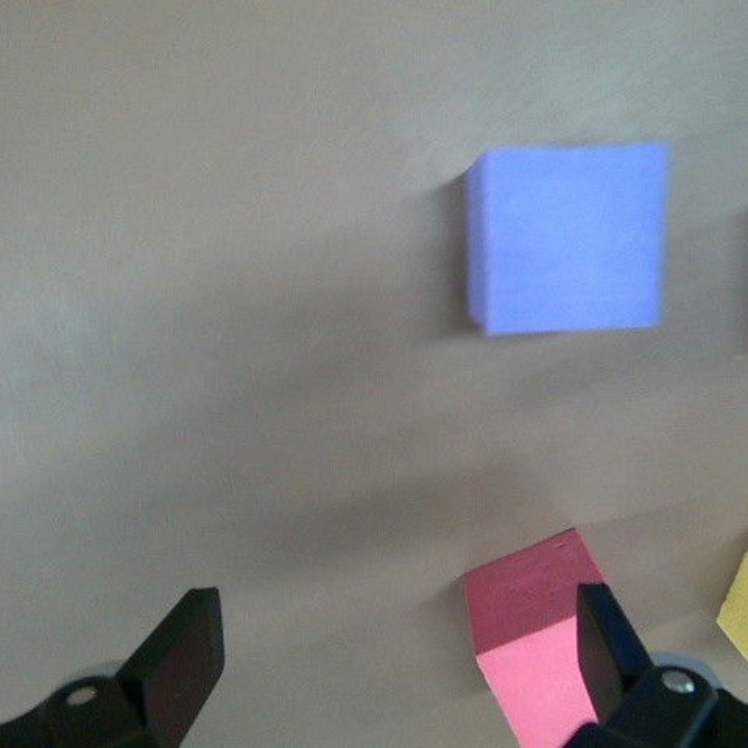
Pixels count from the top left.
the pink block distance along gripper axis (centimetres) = 9.1
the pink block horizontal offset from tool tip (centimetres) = right 4.7
